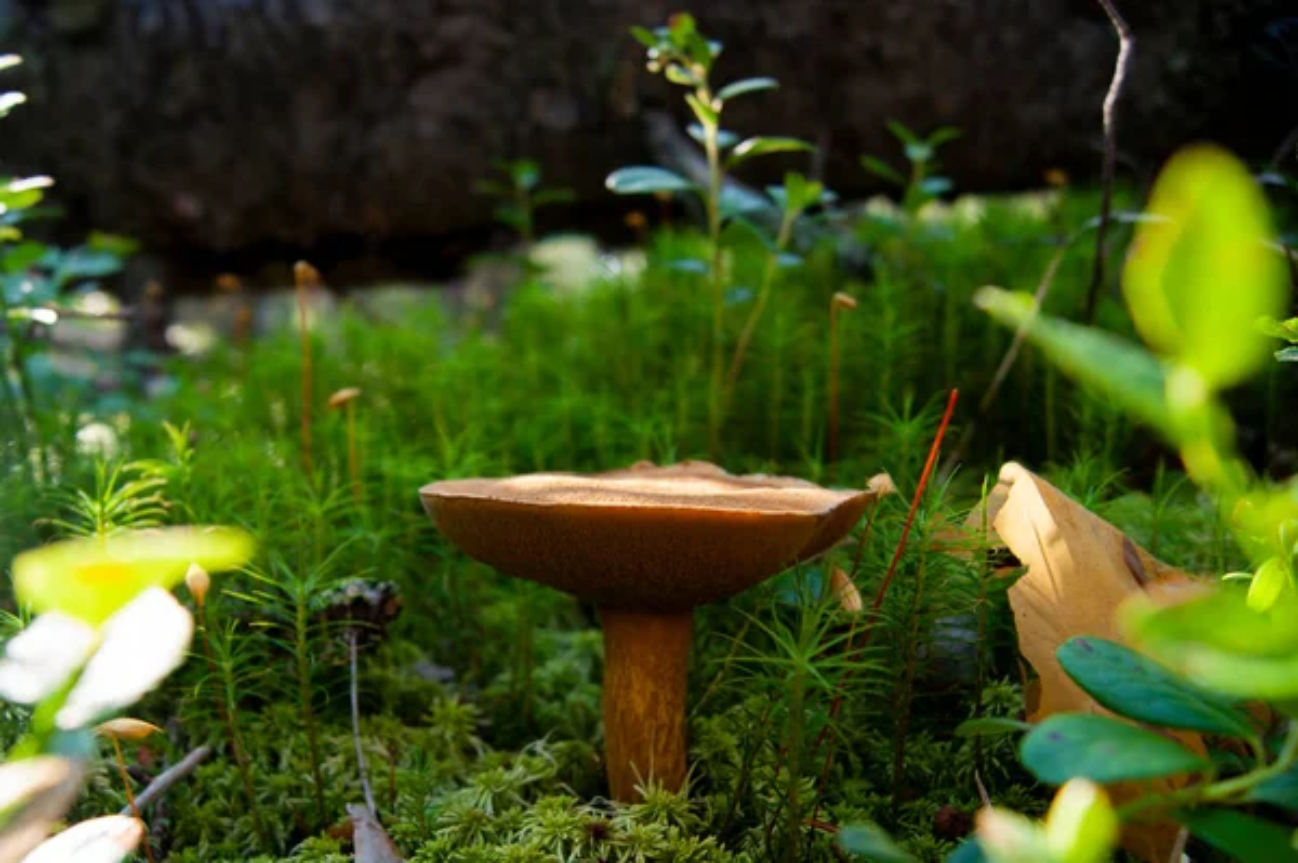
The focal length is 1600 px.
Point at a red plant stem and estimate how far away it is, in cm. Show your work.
Position in the image: (885, 585)
Edges: (812, 814), (955, 390)
Size in the image = √((955 - 812)² + (814 - 390)²) = 447 px
Physical size ≈ 8.2 cm
Depth = focal length · physical size / size in the image = 1600 · 8.2 / 447 = 29.4 cm
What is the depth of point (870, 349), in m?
0.454
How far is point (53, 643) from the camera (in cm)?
19.5
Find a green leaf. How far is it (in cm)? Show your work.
Position in the image: (1206, 267)
Edges: (1199, 145), (1212, 386)
Size in the image = √((1212 - 1199)² + (386 - 145)²) = 241 px
Physical size ≈ 2.7 cm
Depth = focal length · physical size / size in the image = 1600 · 2.7 / 241 = 17.9 cm
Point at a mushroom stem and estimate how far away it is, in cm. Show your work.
Position in the image: (645, 699)
Edges: (639, 799), (647, 613)
Size in the image = √((647 - 639)² + (799 - 613)²) = 186 px
Physical size ≈ 3.6 cm
Depth = focal length · physical size / size in the image = 1600 · 3.6 / 186 = 31.0 cm
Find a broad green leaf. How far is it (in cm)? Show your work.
Position in the image: (120, 567)
Edges: (14, 589), (252, 541)
Size in the image = √((252 - 14)² + (589 - 541)²) = 243 px
Physical size ≈ 2.8 cm
Depth = focal length · physical size / size in the image = 1600 · 2.8 / 243 = 18.4 cm
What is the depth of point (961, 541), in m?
0.299
